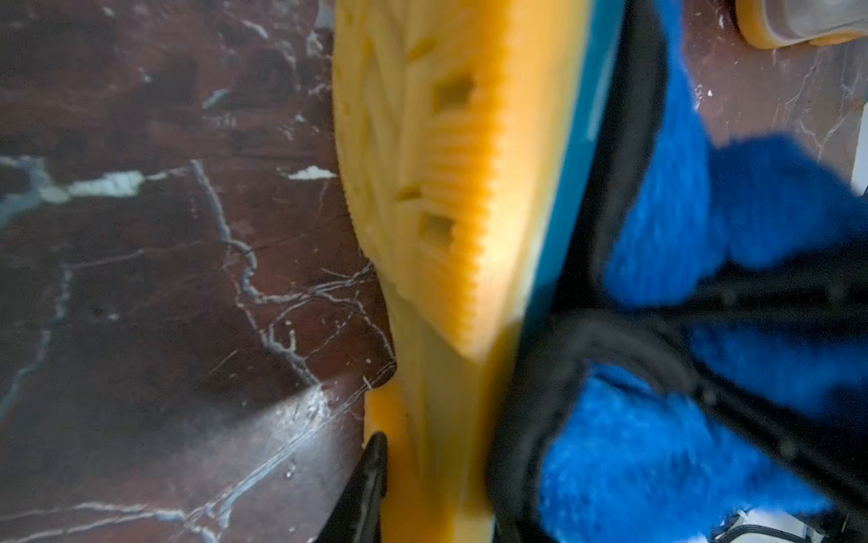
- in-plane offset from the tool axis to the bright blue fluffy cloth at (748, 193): right by 5.6 centimeters / up by 7.5 centimeters
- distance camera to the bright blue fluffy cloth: 5.4 centimeters
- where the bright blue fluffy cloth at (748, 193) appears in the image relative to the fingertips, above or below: above
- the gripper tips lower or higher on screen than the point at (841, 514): higher
